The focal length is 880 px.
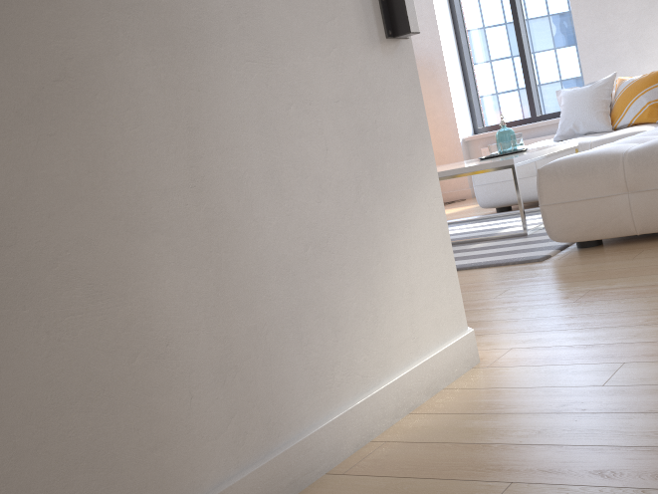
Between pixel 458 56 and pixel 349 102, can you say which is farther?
pixel 458 56

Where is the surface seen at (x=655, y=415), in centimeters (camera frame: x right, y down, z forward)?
(66, 34, 178)

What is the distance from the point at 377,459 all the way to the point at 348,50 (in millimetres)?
958

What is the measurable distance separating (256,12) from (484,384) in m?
1.08

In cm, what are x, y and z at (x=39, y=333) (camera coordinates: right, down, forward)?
(-44, 13, 133)

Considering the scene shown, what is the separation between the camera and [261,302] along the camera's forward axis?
5.76 feet

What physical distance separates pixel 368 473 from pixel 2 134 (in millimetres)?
967

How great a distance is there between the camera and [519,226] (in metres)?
5.37

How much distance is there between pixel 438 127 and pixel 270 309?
7153mm

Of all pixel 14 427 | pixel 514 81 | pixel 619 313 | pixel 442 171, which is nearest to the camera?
pixel 14 427

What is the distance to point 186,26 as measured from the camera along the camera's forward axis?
1.67 meters

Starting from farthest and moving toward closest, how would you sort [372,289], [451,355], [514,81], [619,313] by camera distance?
[514,81] → [619,313] → [451,355] → [372,289]

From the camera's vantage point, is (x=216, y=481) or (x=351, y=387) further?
(x=351, y=387)

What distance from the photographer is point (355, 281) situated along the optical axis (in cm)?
203

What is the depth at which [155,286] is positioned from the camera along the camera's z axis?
153 cm

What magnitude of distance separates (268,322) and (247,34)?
1.94ft

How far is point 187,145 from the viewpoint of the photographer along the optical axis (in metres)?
1.63

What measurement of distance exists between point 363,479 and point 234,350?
0.37 m

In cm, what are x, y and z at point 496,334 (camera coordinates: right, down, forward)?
(52, 27, 276)

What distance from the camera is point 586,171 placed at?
3.93 metres

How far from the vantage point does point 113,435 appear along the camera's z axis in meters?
1.43

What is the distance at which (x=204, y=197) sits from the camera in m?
1.66

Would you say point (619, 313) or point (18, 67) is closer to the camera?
point (18, 67)
